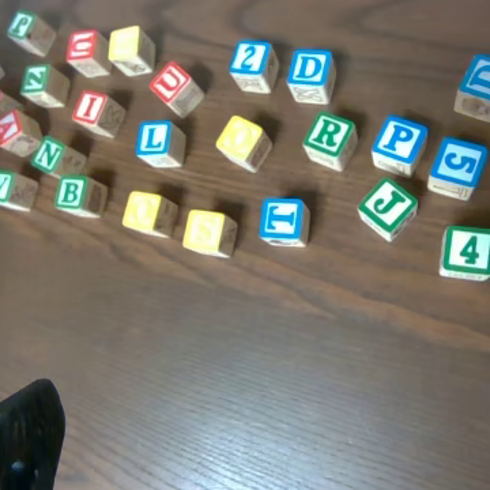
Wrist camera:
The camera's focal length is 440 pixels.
* **the green-faced cube at (x=387, y=206) L-R distance from jaws:** right: 83 millimeters
* **the green-faced cube at (x=387, y=206) depth along approach from the gripper tips:** 215 millimeters
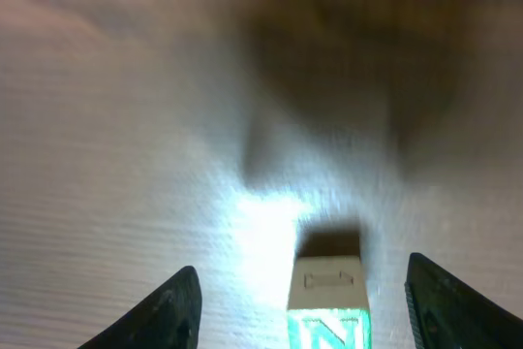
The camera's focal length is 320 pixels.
* **the green-faced cube at (x=328, y=314) L-R distance from jaws:** right: 12 millimeters
* **the green-faced cube at (x=328, y=314) depth along approach from the gripper tips:** 8 millimeters
